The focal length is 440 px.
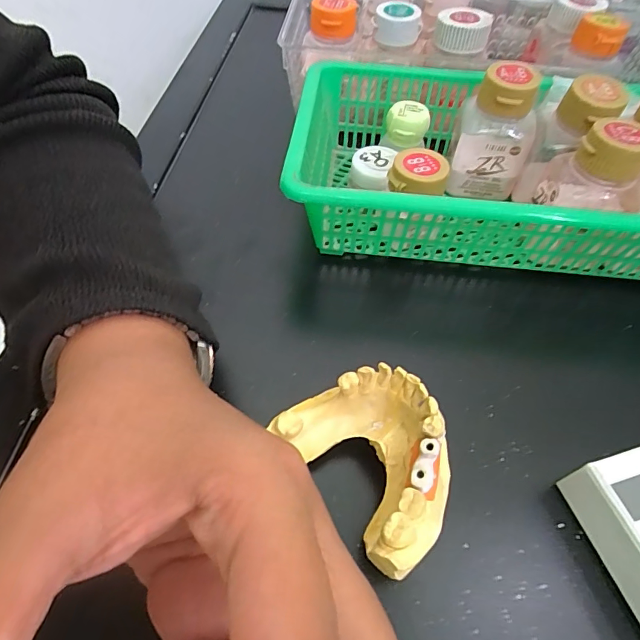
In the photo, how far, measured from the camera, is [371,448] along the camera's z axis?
18.0 centimetres

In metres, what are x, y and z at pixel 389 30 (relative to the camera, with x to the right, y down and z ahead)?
(0.044, -0.183, 0.281)

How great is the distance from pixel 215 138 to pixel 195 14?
0.200 metres

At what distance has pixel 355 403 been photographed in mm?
182

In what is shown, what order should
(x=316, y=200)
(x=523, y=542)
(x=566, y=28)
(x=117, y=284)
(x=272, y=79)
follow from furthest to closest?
(x=272, y=79)
(x=566, y=28)
(x=316, y=200)
(x=523, y=542)
(x=117, y=284)

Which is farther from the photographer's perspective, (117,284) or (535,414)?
(535,414)

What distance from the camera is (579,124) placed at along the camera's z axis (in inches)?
9.08

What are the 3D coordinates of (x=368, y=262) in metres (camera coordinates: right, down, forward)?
(0.028, -0.034, 0.258)

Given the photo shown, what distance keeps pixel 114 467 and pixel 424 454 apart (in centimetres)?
10.3

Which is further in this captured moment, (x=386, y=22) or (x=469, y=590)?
(x=386, y=22)

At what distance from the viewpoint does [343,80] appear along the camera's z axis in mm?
287

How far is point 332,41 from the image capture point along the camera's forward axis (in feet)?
0.978

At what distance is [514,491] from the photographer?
0.607ft

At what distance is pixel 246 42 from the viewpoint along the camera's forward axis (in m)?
0.438

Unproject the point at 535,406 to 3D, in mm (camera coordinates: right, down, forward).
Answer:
(137, 55, 281)

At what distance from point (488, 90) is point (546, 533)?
0.218m

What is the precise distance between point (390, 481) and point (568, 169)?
0.585 ft

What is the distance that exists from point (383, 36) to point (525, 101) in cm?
11.0

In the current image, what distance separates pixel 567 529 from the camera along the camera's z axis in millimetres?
175

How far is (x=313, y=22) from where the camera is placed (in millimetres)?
295

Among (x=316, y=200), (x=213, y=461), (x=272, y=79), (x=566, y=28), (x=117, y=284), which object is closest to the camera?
(x=213, y=461)

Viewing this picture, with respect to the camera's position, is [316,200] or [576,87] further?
[576,87]

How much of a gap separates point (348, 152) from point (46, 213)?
0.643 ft
